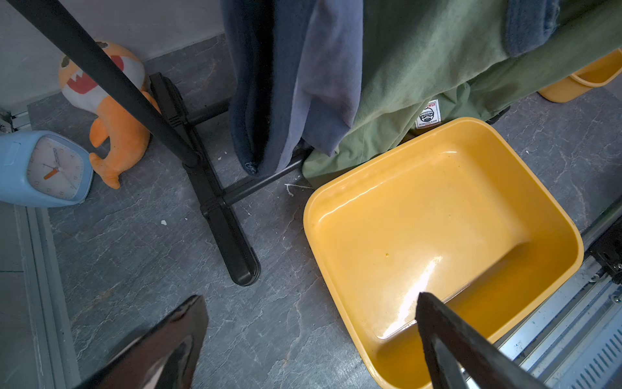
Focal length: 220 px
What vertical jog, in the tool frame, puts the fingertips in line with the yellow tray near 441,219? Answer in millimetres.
Down by 125 millimetres

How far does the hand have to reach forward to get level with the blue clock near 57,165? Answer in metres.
0.226 metres

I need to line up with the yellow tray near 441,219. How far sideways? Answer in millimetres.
Right by 221 millimetres

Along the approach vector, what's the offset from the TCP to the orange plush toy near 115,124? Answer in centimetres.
28.2 centimetres

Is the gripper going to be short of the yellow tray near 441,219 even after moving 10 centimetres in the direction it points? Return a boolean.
True

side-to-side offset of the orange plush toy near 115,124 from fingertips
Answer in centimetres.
Left by 30.6 centimetres

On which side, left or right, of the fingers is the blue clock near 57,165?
Left

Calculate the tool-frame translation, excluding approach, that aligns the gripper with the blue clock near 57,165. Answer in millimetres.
Left by 360 millimetres / down by 28 millimetres

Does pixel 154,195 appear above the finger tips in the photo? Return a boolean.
True

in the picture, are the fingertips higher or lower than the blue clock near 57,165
Lower

